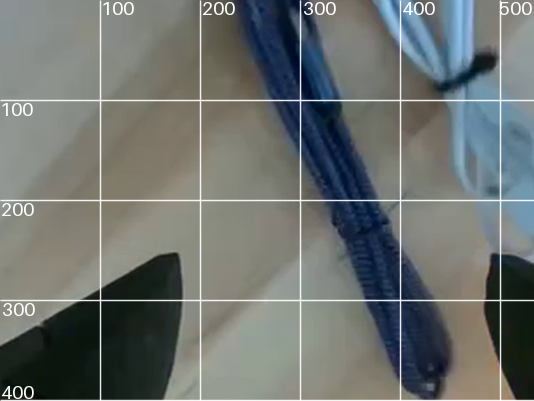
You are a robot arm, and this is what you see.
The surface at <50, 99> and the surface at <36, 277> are 2 inches apart.
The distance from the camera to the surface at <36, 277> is 6 inches.
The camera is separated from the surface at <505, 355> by 4 inches.
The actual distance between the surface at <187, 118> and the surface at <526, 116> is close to 4 inches.
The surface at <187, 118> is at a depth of 6 inches.
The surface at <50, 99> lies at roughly 5 inches from the camera.
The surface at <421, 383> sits 7 inches from the camera.
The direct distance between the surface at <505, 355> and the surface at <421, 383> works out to 3 inches.
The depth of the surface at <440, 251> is 7 inches.
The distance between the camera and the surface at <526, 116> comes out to 6 inches.
